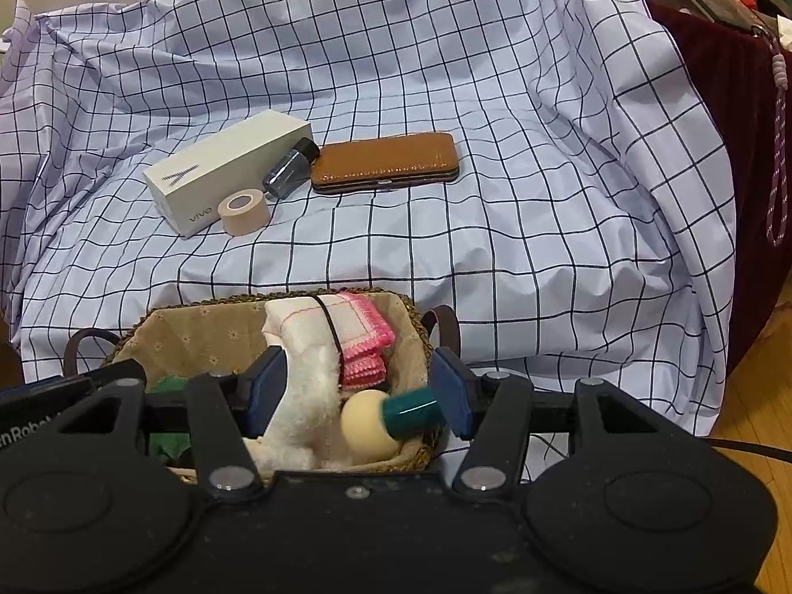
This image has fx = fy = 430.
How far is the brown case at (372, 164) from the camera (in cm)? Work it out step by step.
Physical size: about 15.0 cm
Edge pixels: (312, 171), (456, 155)
Apparent size = sqrt((456 - 312)^2 + (171 - 155)^2) = 145 px
Distance from the camera = focal length * physical size / apparent size = 430 * 15.0 / 145 = 44.5 cm
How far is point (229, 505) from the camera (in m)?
0.050
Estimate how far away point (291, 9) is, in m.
0.559
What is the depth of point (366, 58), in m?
0.601
